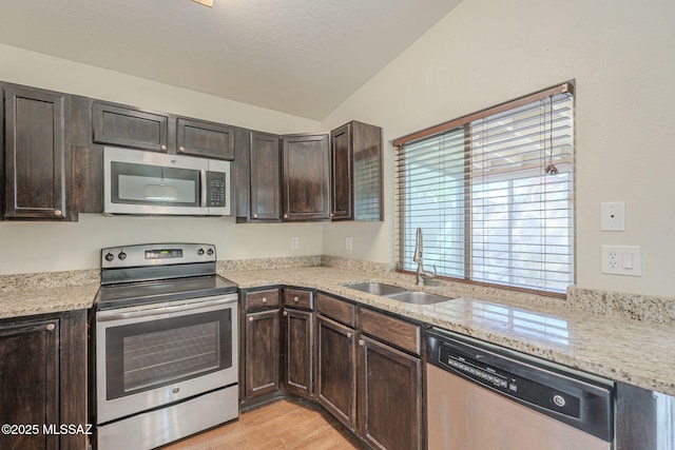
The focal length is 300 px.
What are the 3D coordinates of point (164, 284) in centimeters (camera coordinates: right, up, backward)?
(-130, -44, -225)

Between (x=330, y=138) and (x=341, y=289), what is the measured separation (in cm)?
135

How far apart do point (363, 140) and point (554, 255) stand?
151 cm

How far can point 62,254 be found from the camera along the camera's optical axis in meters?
2.09

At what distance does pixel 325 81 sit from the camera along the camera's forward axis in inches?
103

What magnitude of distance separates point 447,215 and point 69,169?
2447mm

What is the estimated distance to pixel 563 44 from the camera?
146cm

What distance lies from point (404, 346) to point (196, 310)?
1.32 meters

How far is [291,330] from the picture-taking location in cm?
228

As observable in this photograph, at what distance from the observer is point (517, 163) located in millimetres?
1703

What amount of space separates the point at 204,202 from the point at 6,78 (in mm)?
1422

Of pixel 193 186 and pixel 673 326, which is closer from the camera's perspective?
pixel 673 326

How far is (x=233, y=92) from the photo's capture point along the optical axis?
2676 millimetres

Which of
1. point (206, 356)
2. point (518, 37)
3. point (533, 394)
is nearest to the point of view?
point (533, 394)

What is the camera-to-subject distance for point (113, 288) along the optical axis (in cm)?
207

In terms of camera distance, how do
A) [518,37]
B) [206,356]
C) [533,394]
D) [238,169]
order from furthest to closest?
[238,169] → [206,356] → [518,37] → [533,394]

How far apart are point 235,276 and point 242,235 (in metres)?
0.47

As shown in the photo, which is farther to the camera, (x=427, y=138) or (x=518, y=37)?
(x=427, y=138)

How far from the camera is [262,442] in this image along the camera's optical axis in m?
1.89

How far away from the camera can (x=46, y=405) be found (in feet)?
5.17

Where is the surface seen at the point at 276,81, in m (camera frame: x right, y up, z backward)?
(-0.52, 1.23, -2.57)

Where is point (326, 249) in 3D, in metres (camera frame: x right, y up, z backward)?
(-0.12, -0.26, -3.24)

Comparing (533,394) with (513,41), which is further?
(513,41)
